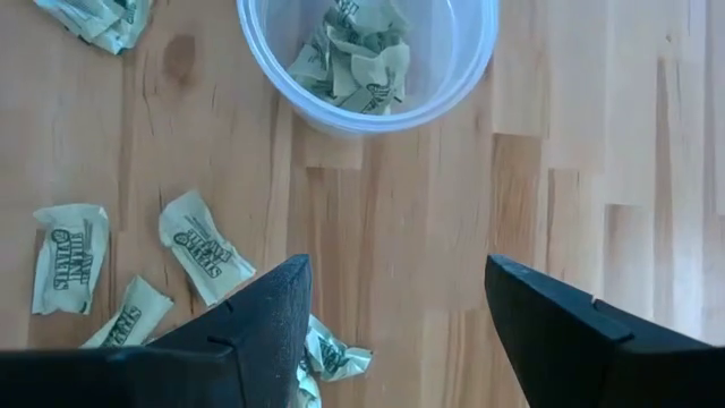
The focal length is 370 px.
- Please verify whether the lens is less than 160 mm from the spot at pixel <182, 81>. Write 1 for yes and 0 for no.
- 0
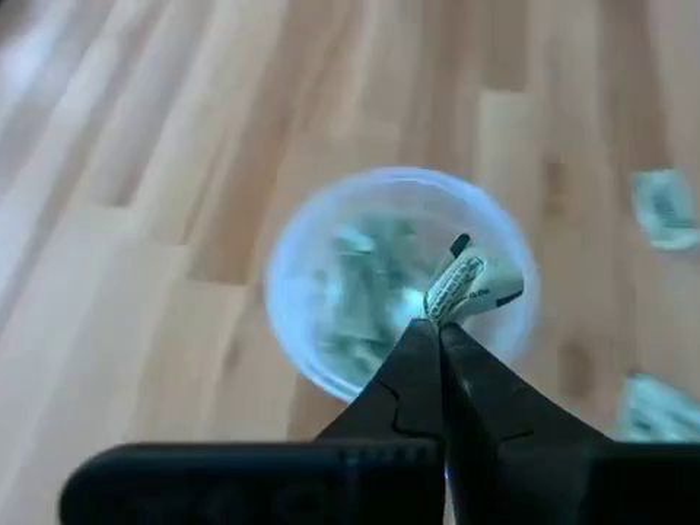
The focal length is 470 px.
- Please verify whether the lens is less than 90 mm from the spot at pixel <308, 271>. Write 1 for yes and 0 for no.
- 0
